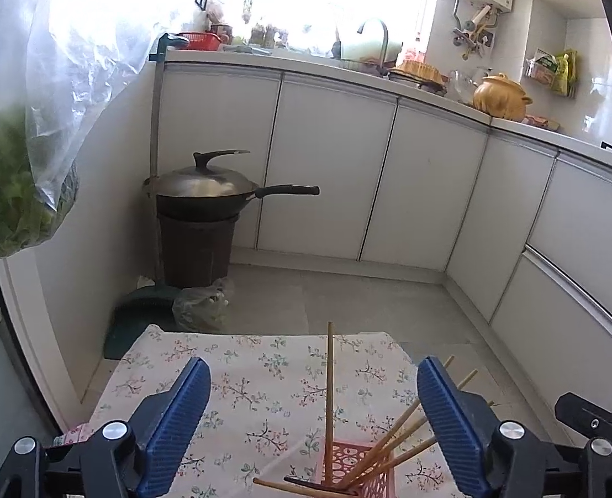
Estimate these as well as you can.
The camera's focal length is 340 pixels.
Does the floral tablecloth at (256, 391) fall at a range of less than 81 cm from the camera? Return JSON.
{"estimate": true}
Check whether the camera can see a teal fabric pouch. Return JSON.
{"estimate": false}
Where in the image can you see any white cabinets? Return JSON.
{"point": [333, 175]}
